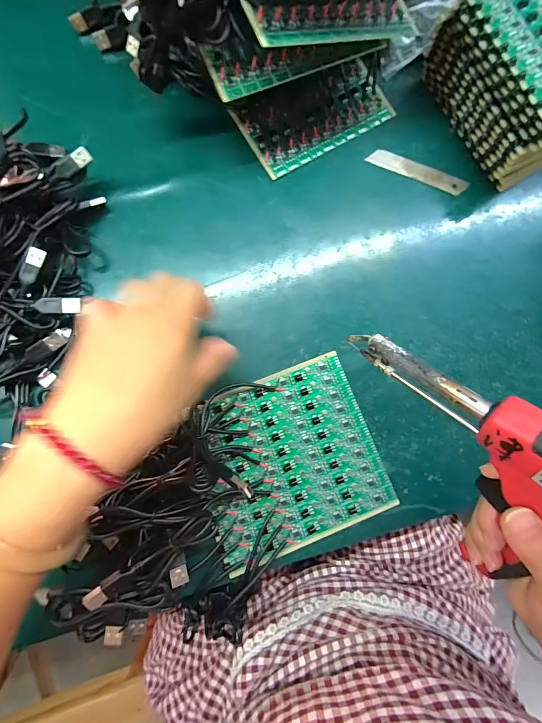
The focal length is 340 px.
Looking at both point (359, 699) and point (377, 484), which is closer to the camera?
point (359, 699)

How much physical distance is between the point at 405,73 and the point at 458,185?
123 mm

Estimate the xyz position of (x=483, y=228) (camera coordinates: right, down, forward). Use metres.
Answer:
(0.205, -0.128, 0.329)

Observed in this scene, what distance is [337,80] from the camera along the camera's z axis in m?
0.332

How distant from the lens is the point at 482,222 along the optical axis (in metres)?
0.331

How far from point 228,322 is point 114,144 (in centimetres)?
20.6

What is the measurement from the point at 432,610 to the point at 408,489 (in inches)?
5.66

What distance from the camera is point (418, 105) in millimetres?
344

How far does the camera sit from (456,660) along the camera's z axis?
28.4 cm

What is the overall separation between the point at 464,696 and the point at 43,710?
1.839ft

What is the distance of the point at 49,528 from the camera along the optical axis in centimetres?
16.4

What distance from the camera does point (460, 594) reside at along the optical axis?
0.379 metres

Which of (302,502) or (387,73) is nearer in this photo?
(302,502)

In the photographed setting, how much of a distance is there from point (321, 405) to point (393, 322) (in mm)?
102

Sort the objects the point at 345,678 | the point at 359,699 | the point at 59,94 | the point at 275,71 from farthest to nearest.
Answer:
the point at 59,94 > the point at 275,71 > the point at 345,678 > the point at 359,699

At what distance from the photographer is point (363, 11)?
0.260 m

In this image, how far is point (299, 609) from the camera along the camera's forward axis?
1.071 feet

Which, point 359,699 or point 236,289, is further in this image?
point 236,289

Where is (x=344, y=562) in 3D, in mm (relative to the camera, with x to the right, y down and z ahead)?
(81, 220, 373)

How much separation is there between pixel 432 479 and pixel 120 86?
0.474 meters

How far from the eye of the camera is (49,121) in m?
0.323

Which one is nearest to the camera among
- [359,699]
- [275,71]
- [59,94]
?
[359,699]

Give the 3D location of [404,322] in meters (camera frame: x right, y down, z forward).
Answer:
(0.123, -0.036, 0.313)
